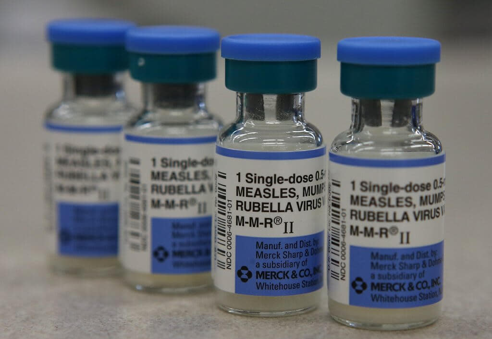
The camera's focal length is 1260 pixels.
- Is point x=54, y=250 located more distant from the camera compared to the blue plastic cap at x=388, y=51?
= Yes.
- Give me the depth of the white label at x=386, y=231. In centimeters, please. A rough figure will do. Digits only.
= 17
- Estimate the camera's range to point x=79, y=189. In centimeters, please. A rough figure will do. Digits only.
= 21
